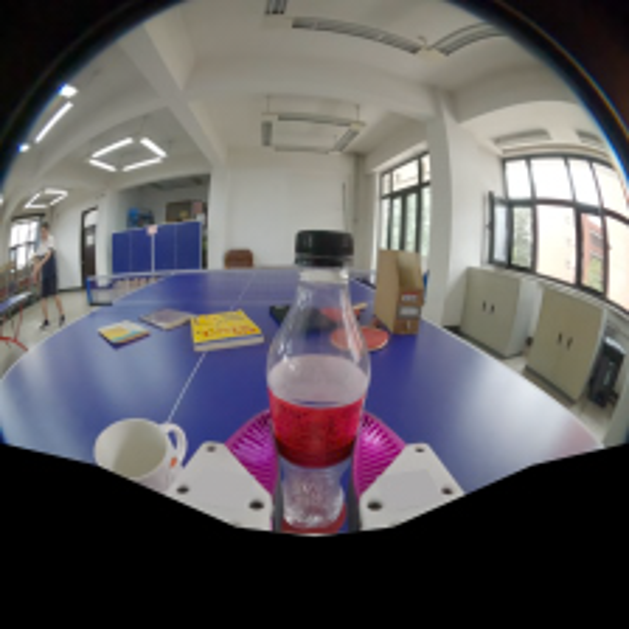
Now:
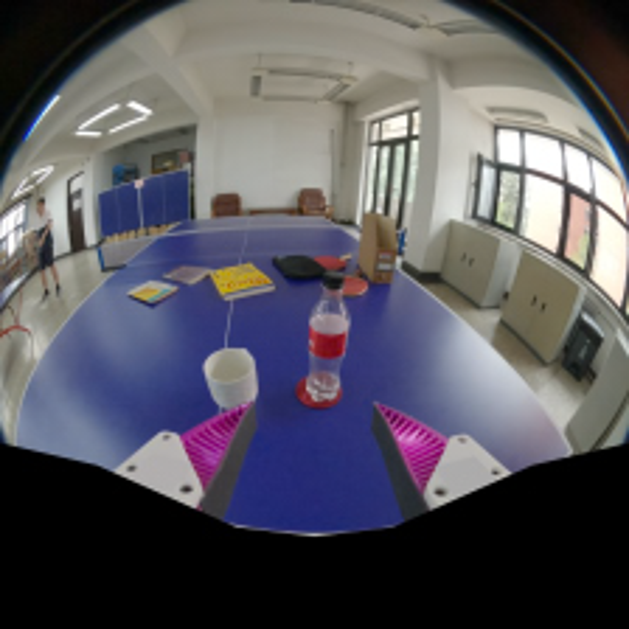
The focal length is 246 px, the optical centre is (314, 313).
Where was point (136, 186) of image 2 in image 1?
[149, 232]
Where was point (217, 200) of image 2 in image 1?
[229, 255]
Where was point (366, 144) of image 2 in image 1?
[378, 197]
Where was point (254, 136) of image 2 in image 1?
[266, 189]
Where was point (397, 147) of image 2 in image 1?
[408, 197]
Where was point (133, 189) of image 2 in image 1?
[146, 234]
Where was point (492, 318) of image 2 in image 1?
[518, 366]
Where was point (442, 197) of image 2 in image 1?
[458, 244]
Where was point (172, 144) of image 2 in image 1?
[187, 194]
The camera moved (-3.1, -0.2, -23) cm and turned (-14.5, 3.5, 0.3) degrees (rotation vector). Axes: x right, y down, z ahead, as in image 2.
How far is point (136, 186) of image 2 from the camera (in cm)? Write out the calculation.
Same point in image 1: (149, 232)
Lens distortion: too large to triangulate
Estimated depth ≈ 452.6 cm
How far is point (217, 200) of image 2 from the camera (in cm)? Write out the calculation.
Same point in image 1: (229, 255)
Lens distortion: too large to triangulate
Estimated depth ≈ 513.9 cm
